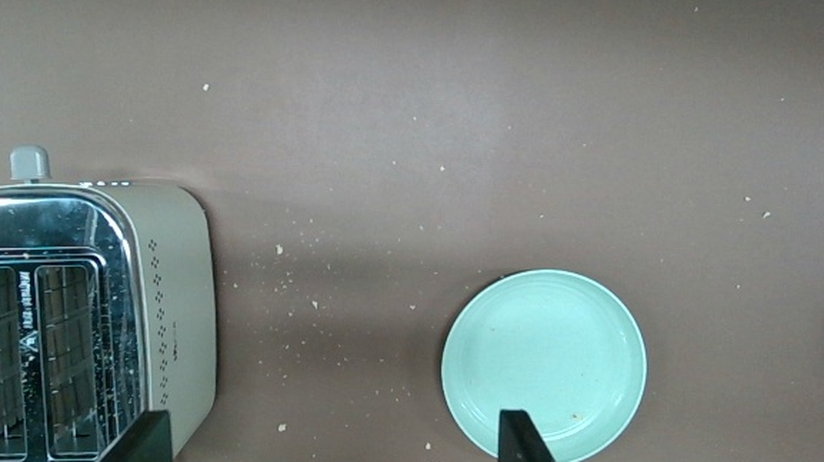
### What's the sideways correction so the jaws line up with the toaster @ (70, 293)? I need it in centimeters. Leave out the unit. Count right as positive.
-21.5

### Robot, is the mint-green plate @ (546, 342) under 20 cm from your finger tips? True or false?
False

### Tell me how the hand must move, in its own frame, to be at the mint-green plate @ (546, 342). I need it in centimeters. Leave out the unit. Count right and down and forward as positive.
18.4, 10.1, 38.0

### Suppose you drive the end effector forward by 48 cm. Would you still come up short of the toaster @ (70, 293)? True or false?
False

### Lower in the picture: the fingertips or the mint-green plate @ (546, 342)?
The fingertips

